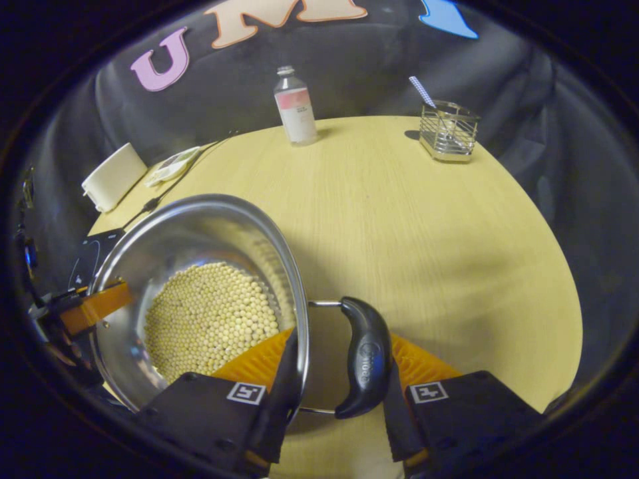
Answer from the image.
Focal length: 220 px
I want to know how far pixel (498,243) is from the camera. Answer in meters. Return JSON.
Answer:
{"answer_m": 0.190}
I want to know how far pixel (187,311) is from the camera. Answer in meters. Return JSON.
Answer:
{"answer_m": 0.200}
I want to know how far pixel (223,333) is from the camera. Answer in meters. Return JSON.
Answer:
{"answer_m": 0.180}
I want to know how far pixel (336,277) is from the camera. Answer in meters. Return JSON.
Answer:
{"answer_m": 0.206}
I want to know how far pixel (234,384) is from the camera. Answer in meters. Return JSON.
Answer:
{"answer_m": 0.064}
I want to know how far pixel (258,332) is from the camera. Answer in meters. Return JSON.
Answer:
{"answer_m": 0.176}
